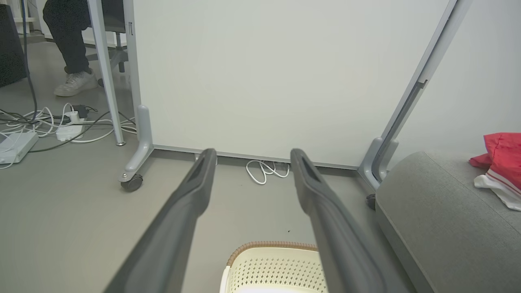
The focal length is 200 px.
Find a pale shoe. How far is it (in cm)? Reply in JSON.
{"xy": [75, 83], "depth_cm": 129.1}
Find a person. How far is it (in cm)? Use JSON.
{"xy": [65, 40], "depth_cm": 113.0}
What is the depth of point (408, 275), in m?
0.518
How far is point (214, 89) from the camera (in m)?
0.704
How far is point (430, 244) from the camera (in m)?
0.461
